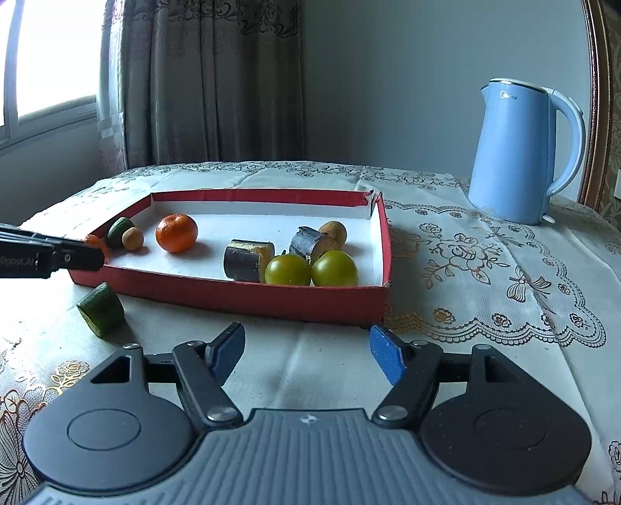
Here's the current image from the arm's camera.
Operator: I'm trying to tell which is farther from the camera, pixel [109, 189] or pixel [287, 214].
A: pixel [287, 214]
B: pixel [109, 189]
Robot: B
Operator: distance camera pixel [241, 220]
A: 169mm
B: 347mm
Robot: B
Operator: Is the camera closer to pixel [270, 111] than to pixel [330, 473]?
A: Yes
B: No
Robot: B
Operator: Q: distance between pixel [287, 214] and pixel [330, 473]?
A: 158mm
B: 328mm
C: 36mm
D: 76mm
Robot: B
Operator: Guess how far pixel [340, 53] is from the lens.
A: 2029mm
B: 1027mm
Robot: B
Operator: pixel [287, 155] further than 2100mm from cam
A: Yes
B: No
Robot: B
